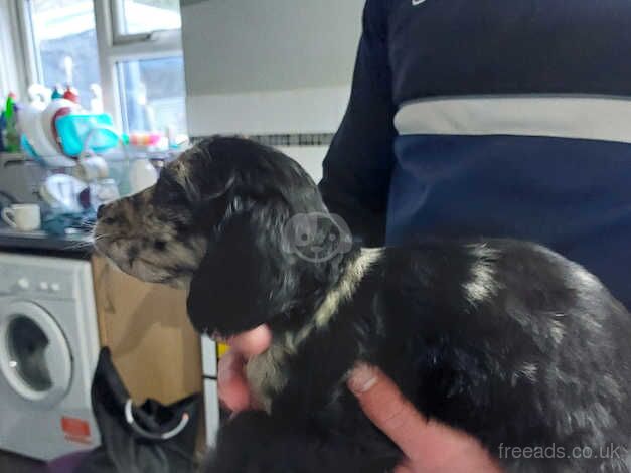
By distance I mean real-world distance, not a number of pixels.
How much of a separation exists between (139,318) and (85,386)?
0.36 meters

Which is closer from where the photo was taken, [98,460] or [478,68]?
[478,68]

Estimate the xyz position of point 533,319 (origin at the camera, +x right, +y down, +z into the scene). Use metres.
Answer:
(0.26, 0.10, 0.65)

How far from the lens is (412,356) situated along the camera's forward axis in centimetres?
68

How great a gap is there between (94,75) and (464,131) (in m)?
3.19

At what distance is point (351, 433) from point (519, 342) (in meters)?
0.24

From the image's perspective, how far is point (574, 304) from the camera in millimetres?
652

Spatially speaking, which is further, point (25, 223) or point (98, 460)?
point (25, 223)

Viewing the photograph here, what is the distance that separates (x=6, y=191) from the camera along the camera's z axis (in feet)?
10.9

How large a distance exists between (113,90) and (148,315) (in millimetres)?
1678

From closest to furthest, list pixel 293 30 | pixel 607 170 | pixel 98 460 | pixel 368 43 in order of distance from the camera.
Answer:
pixel 607 170 → pixel 368 43 → pixel 98 460 → pixel 293 30

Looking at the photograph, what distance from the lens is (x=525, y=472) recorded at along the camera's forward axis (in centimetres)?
63

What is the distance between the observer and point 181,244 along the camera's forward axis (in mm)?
803

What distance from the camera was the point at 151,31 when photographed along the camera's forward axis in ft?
9.95

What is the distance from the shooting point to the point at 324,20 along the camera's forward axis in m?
2.14

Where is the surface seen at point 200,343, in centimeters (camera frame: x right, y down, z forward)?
(-45, 42, 215)

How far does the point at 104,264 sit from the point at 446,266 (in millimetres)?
1698

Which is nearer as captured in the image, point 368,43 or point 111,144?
point 368,43

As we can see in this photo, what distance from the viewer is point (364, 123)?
0.95 metres

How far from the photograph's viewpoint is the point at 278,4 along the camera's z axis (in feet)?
7.36

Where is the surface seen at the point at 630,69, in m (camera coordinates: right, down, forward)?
(0.35, -0.19, 0.61)

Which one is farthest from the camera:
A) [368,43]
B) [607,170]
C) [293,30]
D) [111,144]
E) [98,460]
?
[111,144]

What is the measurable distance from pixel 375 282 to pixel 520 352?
0.20 metres
